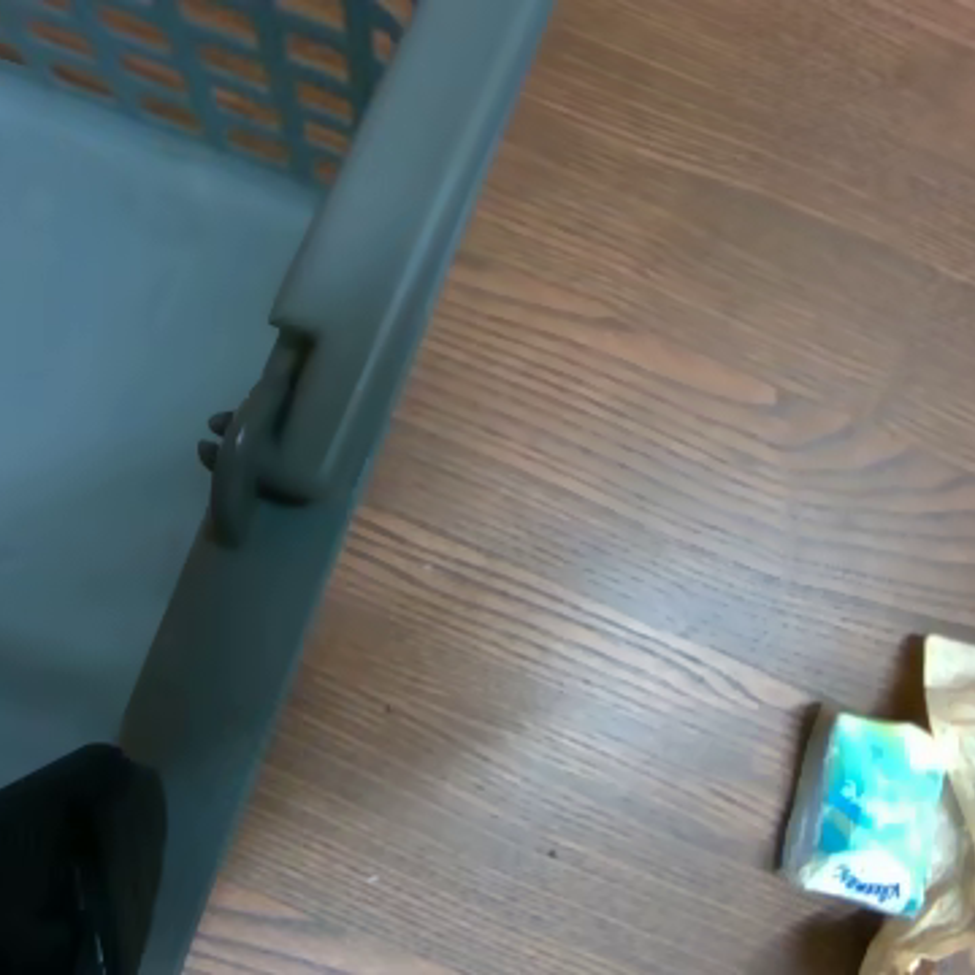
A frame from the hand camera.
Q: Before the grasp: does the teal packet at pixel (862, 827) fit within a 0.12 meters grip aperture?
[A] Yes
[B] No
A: [A] Yes
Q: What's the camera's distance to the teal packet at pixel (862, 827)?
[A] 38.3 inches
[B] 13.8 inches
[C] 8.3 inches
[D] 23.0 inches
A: [B] 13.8 inches
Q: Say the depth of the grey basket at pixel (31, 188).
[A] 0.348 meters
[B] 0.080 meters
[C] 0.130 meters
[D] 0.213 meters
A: [A] 0.348 meters
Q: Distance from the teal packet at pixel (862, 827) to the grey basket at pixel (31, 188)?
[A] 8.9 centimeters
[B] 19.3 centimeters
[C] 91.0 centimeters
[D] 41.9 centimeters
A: [D] 41.9 centimeters
